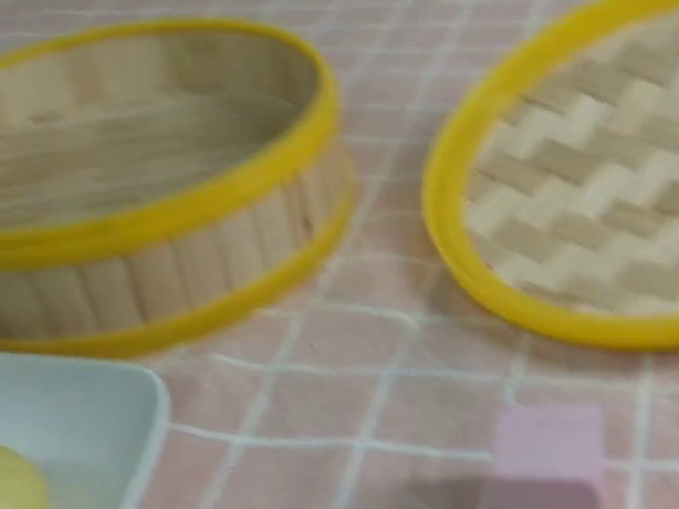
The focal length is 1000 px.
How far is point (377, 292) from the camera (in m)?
0.444
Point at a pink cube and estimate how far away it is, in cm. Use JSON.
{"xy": [543, 492], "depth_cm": 30.0}
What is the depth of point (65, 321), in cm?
42.0
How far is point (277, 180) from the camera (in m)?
0.426
